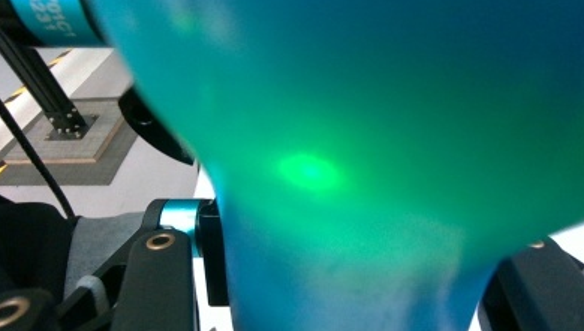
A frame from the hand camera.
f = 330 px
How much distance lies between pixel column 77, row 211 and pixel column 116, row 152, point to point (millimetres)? 291 millimetres
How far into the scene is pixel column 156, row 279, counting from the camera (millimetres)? 60 millimetres
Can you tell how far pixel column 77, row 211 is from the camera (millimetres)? 1078 millimetres
